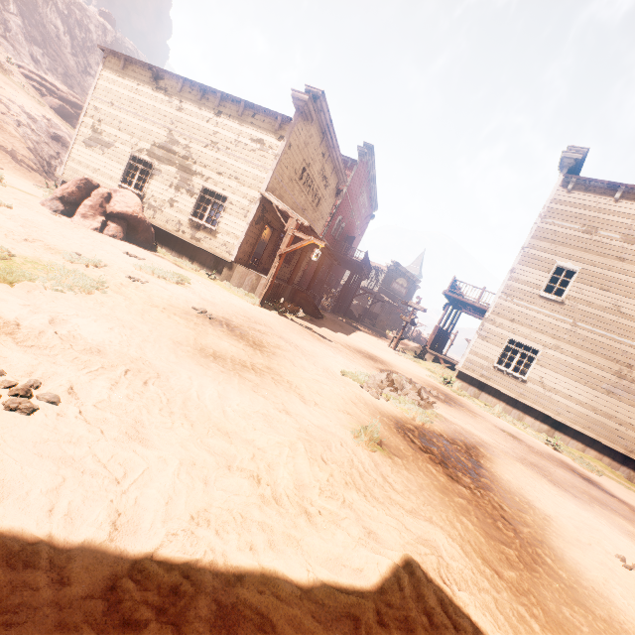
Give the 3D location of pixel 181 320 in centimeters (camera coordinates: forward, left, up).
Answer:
(580, 249, -6)

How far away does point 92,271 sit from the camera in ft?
20.7

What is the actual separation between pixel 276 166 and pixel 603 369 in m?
15.9

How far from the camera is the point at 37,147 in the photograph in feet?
71.9

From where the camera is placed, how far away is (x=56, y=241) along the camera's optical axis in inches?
284

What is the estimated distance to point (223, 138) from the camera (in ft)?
44.2

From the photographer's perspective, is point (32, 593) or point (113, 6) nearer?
point (32, 593)

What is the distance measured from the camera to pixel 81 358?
3.04 metres

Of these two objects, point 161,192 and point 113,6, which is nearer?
point 161,192

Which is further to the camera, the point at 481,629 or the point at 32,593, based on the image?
the point at 481,629

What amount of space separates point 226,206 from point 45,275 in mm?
9511

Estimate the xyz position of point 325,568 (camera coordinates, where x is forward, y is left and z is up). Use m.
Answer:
(2.08, -0.06, -1.64)

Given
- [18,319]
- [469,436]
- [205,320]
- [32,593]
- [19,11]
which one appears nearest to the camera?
[32,593]

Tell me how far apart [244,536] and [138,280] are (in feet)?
21.7

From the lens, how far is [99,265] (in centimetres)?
673

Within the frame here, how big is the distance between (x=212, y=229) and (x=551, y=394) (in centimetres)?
1633

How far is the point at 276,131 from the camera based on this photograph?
12992 mm

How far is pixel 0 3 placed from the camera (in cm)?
3484

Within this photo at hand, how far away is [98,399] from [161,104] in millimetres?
16169

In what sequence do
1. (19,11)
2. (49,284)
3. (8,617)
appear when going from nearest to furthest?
(8,617) < (49,284) < (19,11)

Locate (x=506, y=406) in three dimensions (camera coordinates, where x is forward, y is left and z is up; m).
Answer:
(14.73, -8.77, -4.12)

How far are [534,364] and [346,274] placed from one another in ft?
110

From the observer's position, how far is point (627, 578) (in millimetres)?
3939
